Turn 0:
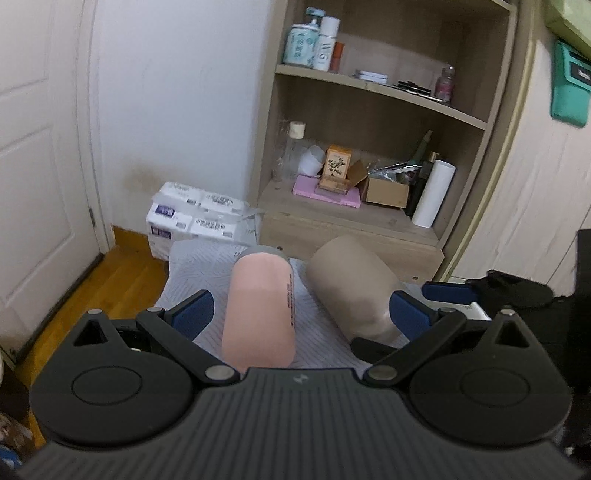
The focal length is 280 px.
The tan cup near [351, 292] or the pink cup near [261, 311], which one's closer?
Pretty sure it's the pink cup.

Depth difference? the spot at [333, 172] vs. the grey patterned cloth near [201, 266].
The spot at [333, 172] is farther by 0.440 m.

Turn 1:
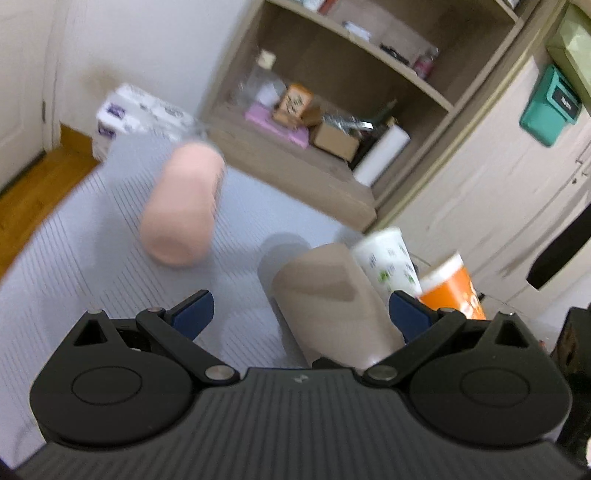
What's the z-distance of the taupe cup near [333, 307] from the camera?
I'd say 0.190 m.

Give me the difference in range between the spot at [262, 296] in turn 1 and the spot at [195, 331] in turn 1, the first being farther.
My estimate is 0.121 m.

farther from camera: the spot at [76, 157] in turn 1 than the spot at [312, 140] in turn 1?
yes

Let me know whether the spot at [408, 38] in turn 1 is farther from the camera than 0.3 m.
yes

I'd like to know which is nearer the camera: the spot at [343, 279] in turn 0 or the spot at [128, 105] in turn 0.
The spot at [343, 279] in turn 0, by the look of it.

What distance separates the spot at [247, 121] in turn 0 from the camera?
Somewhere near 0.867 m.

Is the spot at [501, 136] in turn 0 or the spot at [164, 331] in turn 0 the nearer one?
Looks like the spot at [164, 331] in turn 0.

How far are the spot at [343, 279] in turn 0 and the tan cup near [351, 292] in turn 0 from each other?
About 0.016 m, straight-line.

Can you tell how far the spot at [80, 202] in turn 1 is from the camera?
Approximately 0.194 m.

